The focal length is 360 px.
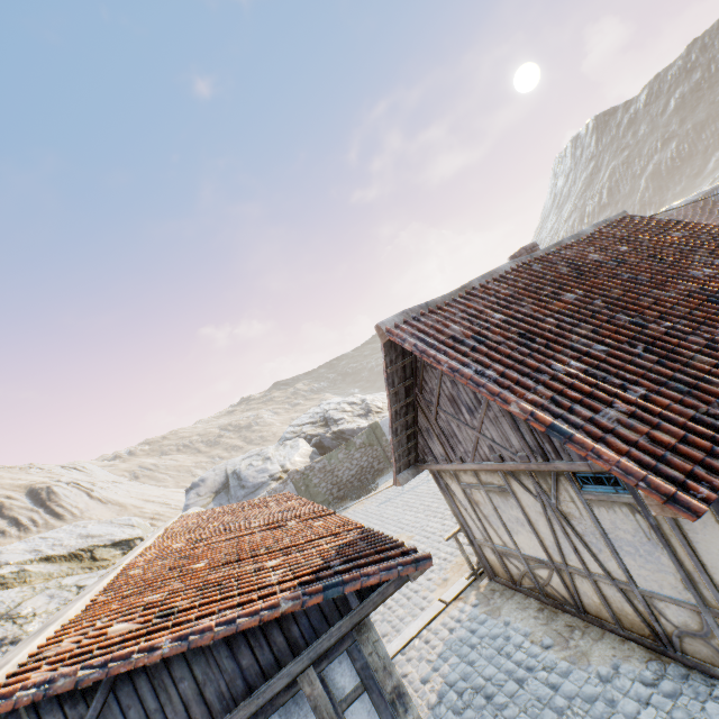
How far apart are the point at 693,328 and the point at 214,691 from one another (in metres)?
7.13

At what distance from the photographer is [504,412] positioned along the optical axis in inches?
206

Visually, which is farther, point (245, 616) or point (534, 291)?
point (534, 291)

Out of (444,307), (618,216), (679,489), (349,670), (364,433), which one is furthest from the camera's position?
(364,433)

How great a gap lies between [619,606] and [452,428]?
347 centimetres

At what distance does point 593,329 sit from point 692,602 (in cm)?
351

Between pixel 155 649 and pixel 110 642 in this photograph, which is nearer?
pixel 155 649

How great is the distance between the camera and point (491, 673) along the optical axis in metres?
6.10

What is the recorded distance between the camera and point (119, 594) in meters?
5.05

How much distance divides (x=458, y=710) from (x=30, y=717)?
5.80 m

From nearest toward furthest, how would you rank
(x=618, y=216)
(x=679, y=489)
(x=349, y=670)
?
(x=679, y=489)
(x=349, y=670)
(x=618, y=216)

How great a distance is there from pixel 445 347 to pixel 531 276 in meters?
2.88

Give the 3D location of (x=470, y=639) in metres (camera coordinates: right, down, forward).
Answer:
(2.16, 5.47, 7.01)

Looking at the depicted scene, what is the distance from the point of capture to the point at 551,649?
5.94 metres

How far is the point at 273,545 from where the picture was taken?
6.27 metres

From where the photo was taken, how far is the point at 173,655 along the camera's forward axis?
134 inches

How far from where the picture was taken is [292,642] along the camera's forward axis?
3729 millimetres

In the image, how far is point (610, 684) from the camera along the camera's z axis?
4.99m

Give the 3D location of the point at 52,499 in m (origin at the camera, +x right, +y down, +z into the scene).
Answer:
(-32.16, 14.64, 37.62)

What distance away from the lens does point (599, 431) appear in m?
3.70

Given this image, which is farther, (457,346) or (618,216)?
(618,216)

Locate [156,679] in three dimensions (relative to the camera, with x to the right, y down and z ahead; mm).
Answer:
(-1870, 2947, 3314)

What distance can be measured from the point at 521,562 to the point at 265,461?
70.3 ft
